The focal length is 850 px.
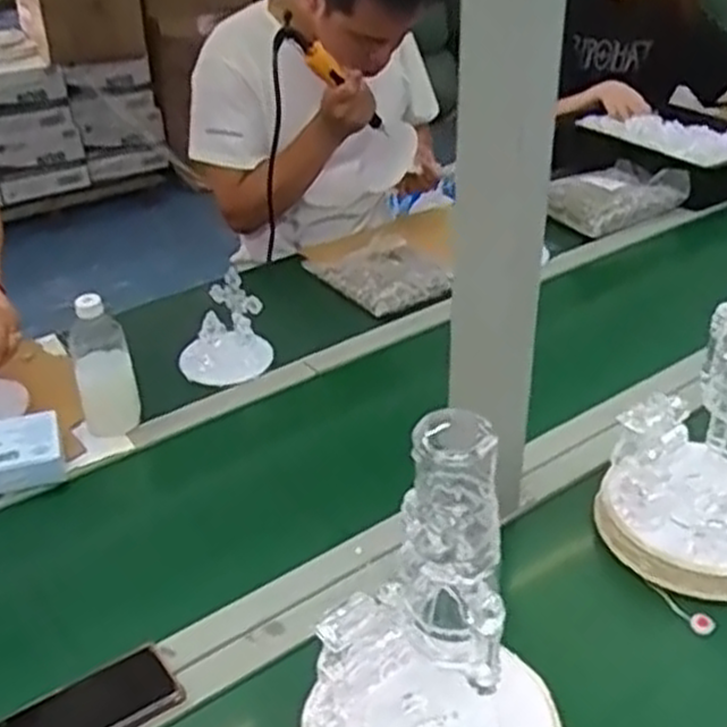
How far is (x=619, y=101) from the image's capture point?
72.79 inches

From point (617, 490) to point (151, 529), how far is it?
0.51m

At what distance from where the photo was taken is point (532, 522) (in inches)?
36.09

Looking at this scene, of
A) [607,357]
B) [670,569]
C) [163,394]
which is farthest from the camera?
[607,357]

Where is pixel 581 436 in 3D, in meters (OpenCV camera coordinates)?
(0.263, 0.088, 1.033)

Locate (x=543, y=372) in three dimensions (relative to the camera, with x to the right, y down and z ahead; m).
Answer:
(0.239, 0.012, 1.137)

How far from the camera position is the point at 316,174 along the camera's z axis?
146.8cm

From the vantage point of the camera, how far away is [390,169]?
1525mm

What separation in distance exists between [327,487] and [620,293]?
65.5cm

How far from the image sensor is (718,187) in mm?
1663

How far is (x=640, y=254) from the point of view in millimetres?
1552

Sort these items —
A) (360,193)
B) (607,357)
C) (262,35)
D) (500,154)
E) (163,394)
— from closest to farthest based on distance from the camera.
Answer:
(500,154), (163,394), (607,357), (262,35), (360,193)

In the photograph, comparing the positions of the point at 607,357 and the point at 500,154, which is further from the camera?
the point at 607,357

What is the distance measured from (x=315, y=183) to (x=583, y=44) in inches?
37.17

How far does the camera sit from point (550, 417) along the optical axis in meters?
1.08

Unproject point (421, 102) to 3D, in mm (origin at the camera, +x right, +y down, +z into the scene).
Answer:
(113, -511, 1699)

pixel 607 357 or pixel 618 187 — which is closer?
pixel 607 357

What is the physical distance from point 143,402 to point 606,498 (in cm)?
57.4

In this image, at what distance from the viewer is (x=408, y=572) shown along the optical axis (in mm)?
573

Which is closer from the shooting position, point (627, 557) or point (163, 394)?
point (627, 557)

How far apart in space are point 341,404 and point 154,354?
0.883 ft

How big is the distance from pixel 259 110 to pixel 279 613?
91.0 cm

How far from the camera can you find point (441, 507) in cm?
53.9
